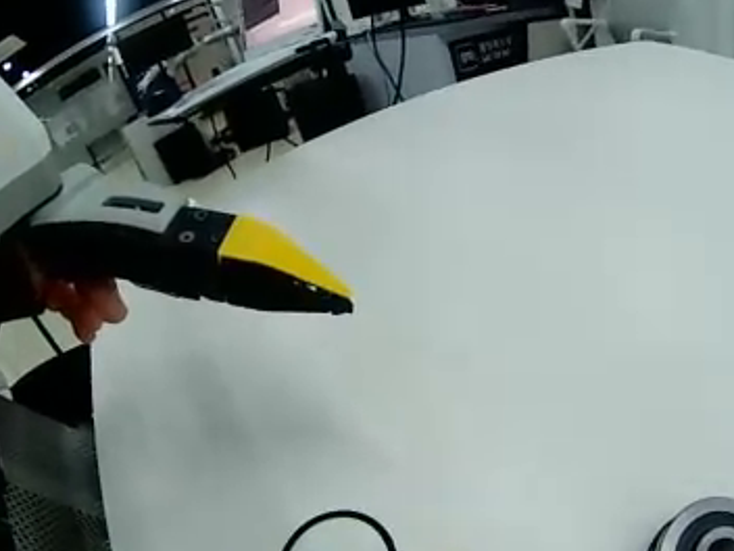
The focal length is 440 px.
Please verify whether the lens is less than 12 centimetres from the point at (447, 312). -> Nope
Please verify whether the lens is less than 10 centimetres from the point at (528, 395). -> Nope
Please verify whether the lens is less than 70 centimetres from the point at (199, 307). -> Yep
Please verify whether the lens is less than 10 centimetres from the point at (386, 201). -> Nope
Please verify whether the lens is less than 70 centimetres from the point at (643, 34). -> Nope
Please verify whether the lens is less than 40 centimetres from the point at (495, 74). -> Nope
